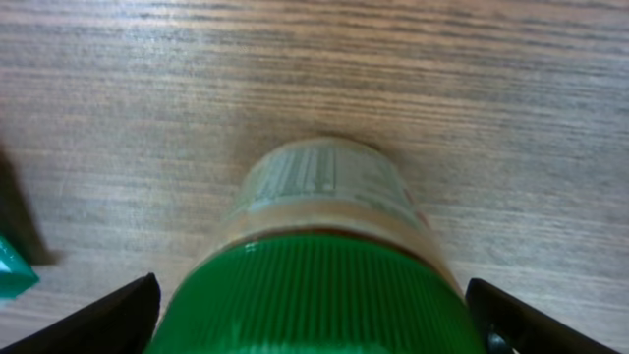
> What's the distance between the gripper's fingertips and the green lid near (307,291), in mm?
39 millimetres
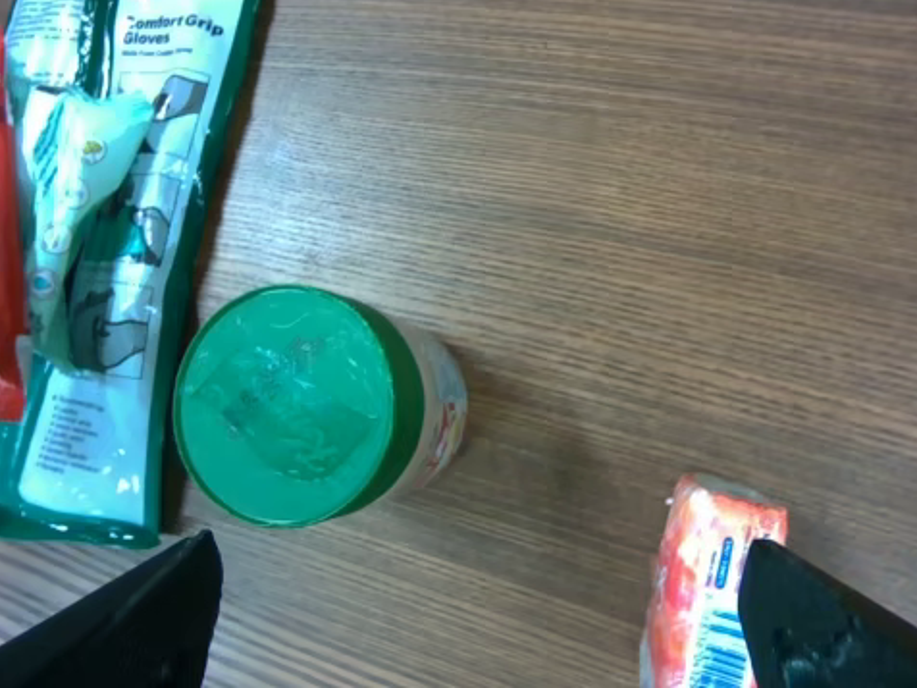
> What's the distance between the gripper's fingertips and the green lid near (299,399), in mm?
89 millimetres
